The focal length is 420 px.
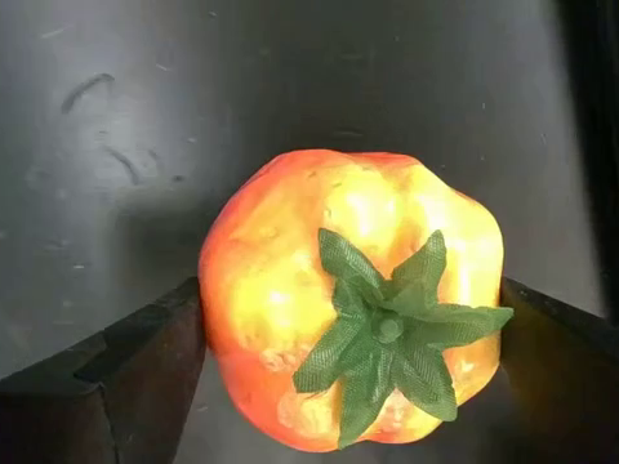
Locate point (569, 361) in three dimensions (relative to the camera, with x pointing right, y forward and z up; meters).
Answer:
(0.047, 0.074, -0.023)

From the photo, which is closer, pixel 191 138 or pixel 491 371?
pixel 491 371

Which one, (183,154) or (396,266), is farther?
(183,154)

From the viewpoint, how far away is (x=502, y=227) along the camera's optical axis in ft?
0.53

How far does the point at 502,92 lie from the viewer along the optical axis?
15.1cm

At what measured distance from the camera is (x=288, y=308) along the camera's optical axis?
88 mm

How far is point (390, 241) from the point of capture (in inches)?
3.51

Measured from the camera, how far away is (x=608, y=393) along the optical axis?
2.59 inches

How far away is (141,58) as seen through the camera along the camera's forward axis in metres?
0.13

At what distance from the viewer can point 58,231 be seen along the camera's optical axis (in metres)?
0.14

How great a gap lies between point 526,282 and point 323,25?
125mm

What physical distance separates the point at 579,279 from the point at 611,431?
0.12 metres

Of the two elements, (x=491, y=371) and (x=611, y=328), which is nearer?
(x=611, y=328)

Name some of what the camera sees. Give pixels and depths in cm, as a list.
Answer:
- orange tomato [352,297]: 8.6 cm

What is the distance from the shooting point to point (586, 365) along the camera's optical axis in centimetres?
7.0

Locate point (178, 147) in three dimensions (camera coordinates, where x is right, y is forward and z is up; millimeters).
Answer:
(-43, 141, 28)

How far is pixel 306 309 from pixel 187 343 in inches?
1.03

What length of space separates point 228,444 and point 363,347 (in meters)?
0.10
